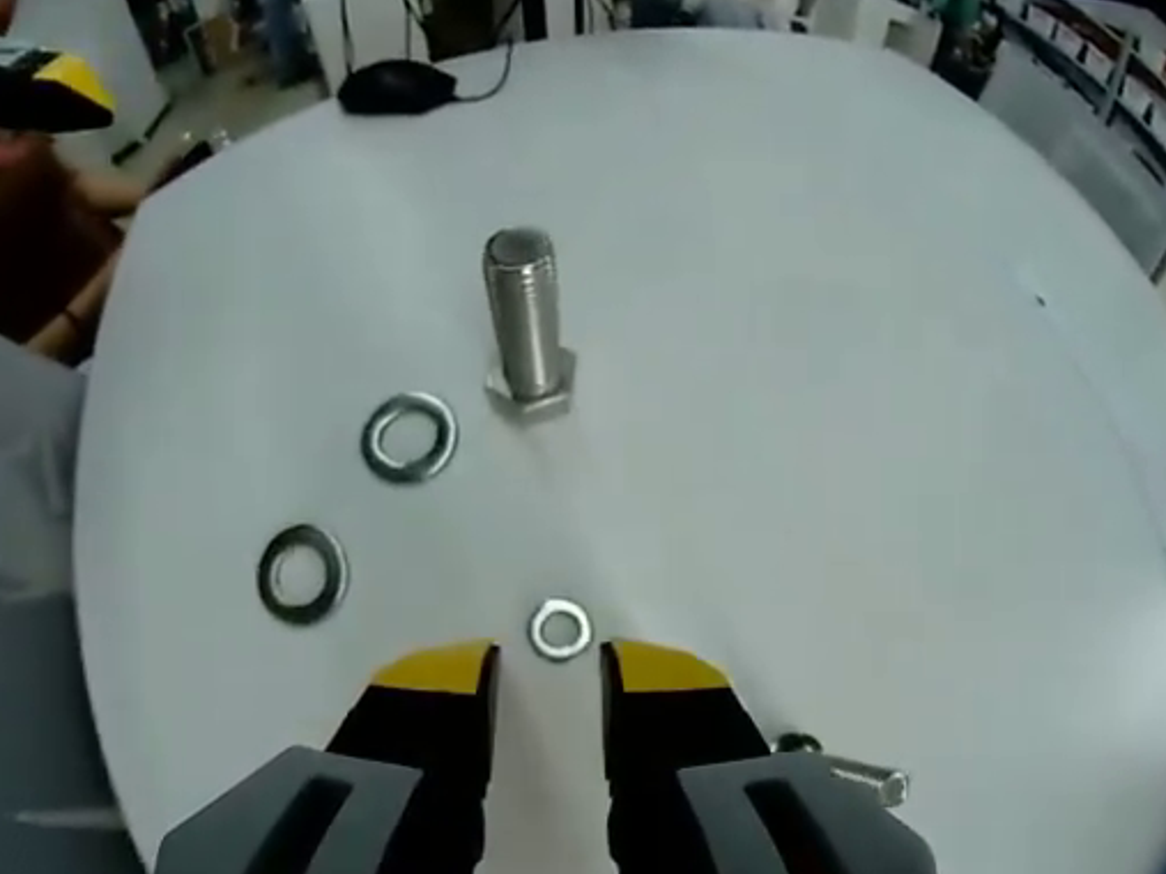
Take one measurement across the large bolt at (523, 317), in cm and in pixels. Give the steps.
True span ≈ 1.9 cm
Edge pixels: (492, 319), (559, 316)
Span in the image = √((559 − 492)² + (319 − 316)²) = 67 px
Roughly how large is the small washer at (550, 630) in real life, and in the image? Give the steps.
True span ≈ 1.9 cm
Edge pixels: (527, 630), (592, 630)
Span in the image = 592 − 527 = 65 px
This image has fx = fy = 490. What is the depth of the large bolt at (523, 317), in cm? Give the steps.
Distance from the camera = focal length × true span / span in the image = 490 × 1.9 / 67 = 13.9 cm
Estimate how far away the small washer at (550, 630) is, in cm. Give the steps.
Distance from the camera = focal length × true span / span in the image = 490 × 1.9 / 65 = 14.3 cm
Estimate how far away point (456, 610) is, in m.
0.140
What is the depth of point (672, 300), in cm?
19.3
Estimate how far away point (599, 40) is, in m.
0.381
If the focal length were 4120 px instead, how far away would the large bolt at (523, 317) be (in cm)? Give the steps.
Distance from the camera = focal length × true span / span in the image = 4120 × 1.9 / 67 = 116.8 cm
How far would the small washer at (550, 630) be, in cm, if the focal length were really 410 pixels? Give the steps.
Distance from the camera = focal length × true span / span in the image = 410 × 1.9 / 65 = 12.0 cm
